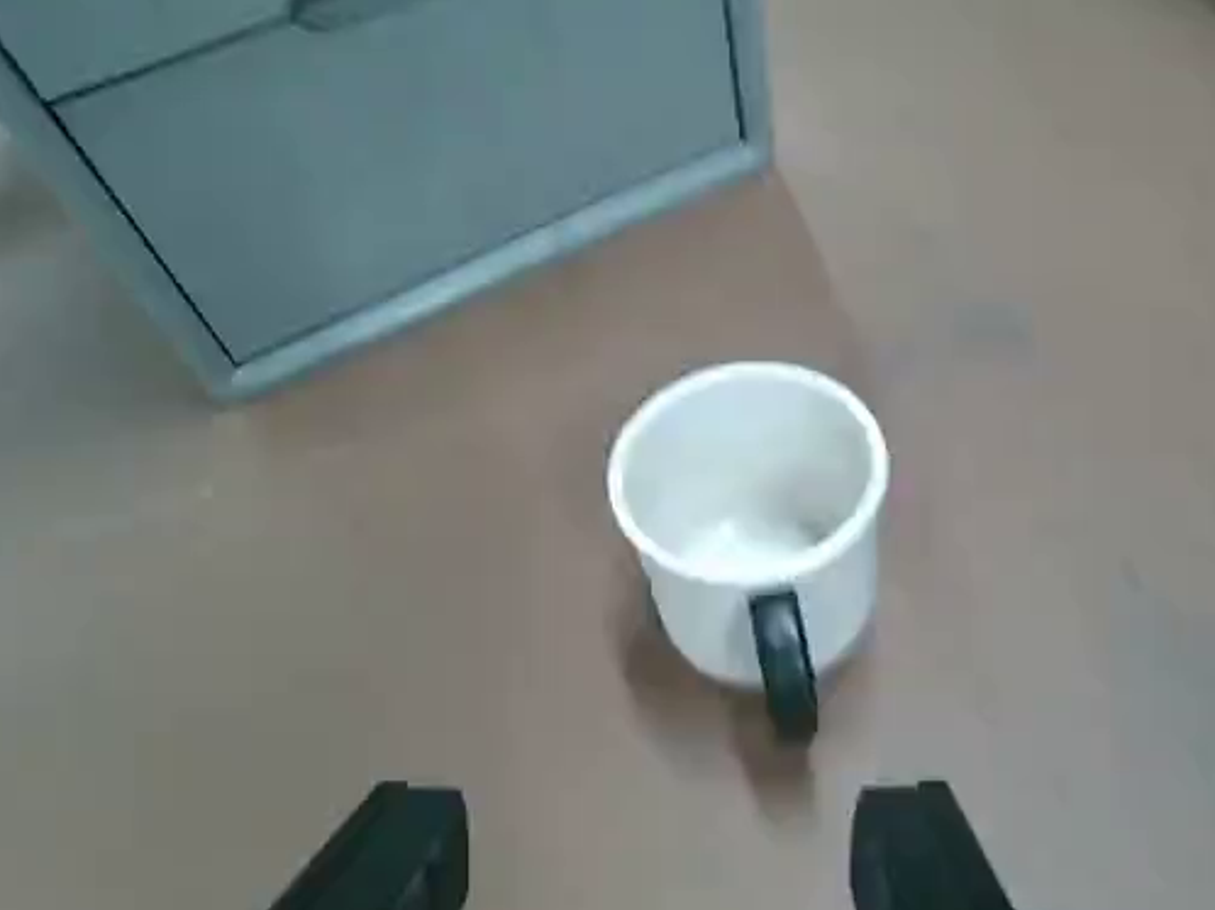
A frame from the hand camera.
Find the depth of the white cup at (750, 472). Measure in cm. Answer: That's 37.8 centimetres.
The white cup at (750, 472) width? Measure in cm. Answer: About 8.8 centimetres.
